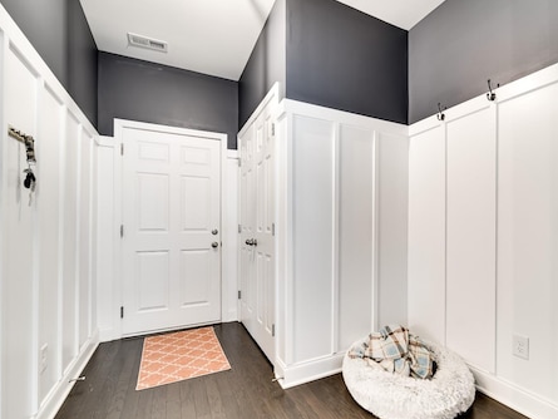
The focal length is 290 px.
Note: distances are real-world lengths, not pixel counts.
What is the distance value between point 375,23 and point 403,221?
1.56 metres

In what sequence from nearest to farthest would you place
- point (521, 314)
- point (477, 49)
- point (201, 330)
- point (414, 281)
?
1. point (521, 314)
2. point (477, 49)
3. point (414, 281)
4. point (201, 330)

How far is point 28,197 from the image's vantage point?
62.2 inches

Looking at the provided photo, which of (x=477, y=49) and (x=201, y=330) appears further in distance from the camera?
(x=201, y=330)

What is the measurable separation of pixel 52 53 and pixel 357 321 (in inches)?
98.7

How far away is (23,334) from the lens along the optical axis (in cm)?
146

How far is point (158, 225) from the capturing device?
3.07 m

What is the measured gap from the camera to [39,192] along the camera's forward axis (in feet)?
5.58

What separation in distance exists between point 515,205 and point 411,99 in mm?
1234

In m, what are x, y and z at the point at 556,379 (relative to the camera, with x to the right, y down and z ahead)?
(1.41, 0.86, 1.25)

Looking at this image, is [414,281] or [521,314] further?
[414,281]

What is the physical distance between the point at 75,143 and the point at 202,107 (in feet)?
4.35

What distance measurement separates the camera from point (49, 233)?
1.82 meters

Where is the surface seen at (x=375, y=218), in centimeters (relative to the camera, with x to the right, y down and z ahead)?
(75, 8, 214)

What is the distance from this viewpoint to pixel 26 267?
1.54m

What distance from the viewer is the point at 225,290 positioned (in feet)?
10.6

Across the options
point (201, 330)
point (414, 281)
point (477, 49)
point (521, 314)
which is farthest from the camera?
point (201, 330)

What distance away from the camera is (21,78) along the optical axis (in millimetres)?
1527

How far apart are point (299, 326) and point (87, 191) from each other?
6.61 feet

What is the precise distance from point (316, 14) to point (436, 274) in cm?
202

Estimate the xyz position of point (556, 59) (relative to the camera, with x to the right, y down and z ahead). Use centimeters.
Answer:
(143, -77, 137)

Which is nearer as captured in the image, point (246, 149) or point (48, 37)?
point (48, 37)

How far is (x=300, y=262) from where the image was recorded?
1948 millimetres
